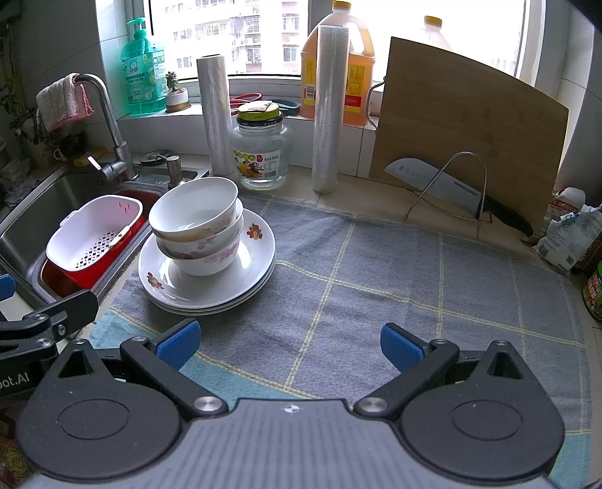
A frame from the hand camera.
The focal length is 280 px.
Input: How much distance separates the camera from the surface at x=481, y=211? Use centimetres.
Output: 39.4
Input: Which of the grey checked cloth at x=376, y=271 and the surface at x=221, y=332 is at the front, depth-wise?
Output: surface at x=221, y=332
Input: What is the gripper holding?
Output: Nothing
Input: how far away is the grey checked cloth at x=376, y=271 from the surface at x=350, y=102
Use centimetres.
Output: 31.6
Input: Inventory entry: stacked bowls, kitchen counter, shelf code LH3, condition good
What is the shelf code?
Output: LH3
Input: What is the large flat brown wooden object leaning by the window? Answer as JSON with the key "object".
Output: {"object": "cutting board"}
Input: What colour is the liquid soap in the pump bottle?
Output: Green
